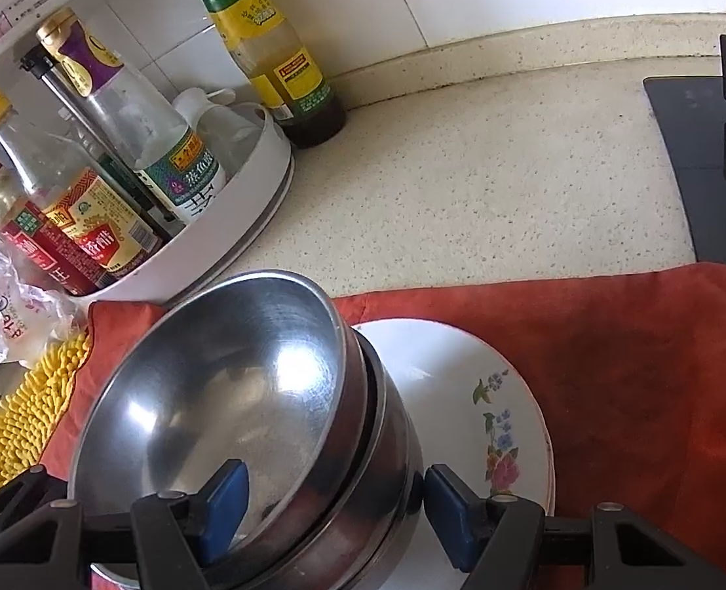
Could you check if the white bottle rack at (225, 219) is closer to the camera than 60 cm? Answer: Yes.
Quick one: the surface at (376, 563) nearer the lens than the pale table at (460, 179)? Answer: Yes.
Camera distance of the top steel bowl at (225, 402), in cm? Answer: 17.2 cm.
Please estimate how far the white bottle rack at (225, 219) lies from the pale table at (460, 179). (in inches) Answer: 7.9 in.
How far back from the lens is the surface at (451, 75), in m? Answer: 0.474 m.
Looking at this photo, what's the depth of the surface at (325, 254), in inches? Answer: 14.9 in.
